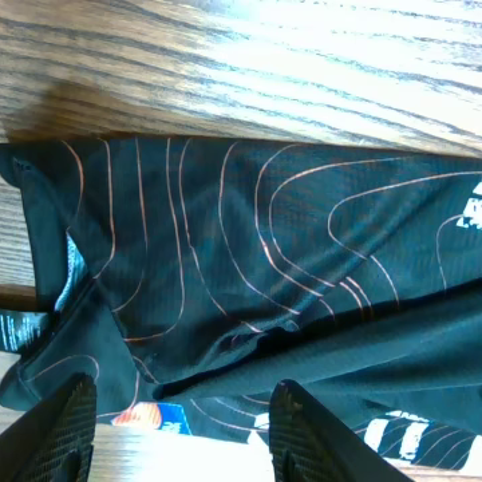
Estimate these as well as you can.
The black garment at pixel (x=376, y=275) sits 0.118 m from the gripper's fingertips.
